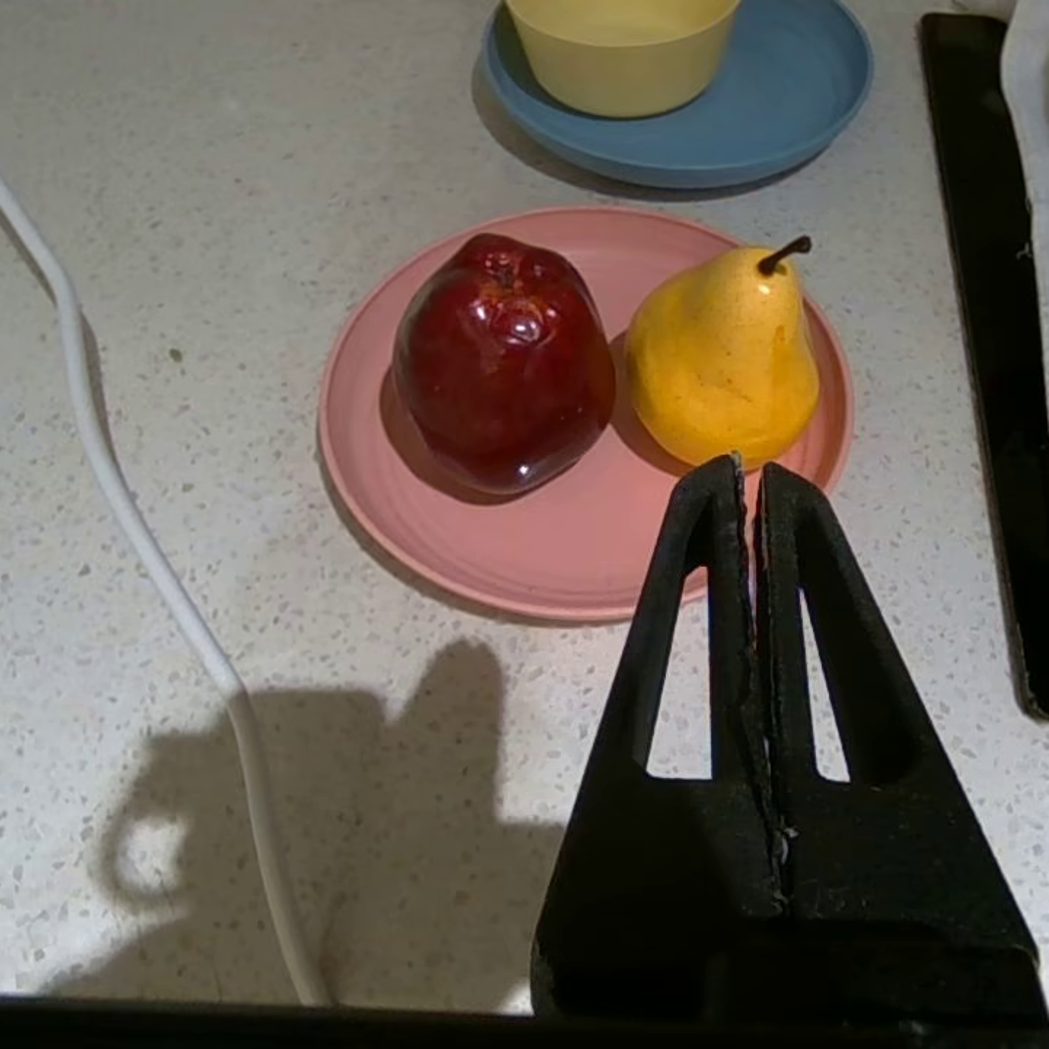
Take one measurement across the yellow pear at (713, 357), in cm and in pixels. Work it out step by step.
Physical size ≈ 6.3 cm
Edge pixels: (629, 364), (812, 349)
Size in pixels = √((812 - 629)² + (364 - 349)²) = 184 px
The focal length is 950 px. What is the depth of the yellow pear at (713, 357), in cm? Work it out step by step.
Distance = focal length · physical size / size in pixels = 950 · 6.3 / 184 = 32.5 cm
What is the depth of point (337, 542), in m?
0.338
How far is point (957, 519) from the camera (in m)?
0.365
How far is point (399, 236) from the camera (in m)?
0.427
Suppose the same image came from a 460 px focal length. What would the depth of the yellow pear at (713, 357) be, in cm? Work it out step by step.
Distance = focal length · physical size / size in pixels = 460 · 6.3 / 184 = 15.8 cm
